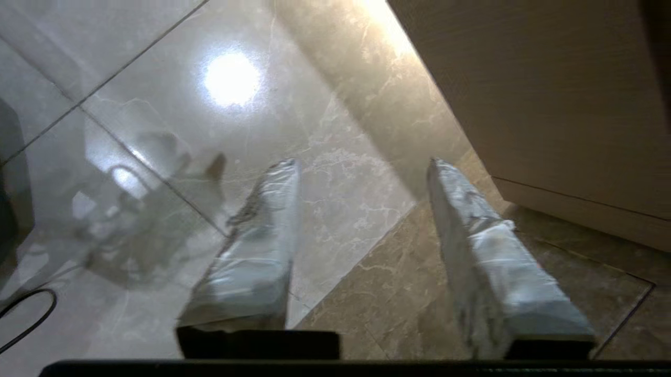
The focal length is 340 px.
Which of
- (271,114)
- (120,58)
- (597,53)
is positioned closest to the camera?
(597,53)

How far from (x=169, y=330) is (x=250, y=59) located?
0.531 m

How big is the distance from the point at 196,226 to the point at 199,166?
11.2 cm

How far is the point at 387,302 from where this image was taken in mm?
631

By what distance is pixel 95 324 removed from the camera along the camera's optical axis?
23.37 inches

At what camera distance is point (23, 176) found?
51.0cm

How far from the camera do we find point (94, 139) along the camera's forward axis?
1.754 feet

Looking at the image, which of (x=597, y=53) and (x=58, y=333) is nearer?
(x=597, y=53)

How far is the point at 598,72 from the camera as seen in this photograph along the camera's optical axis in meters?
0.307

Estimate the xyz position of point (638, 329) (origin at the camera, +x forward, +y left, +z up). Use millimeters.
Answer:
(372, -335, -156)

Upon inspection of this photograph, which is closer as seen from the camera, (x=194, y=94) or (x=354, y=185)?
(x=194, y=94)

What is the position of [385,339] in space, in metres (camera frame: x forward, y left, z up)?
(0.574, -0.082, -0.256)

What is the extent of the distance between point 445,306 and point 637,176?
0.314m

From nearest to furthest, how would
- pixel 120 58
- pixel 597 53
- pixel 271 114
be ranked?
pixel 597 53 → pixel 120 58 → pixel 271 114

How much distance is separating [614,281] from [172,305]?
0.703 m

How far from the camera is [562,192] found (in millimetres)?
475

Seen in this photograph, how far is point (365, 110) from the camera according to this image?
0.706 metres

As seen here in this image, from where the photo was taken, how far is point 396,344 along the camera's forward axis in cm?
55.4

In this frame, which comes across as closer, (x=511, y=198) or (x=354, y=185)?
(x=511, y=198)

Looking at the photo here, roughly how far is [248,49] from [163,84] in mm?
155

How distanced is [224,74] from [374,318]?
51.2 cm

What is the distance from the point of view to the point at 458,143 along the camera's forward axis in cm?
82.4

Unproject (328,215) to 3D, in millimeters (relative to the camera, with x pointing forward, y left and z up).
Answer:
(723, 18, -57)
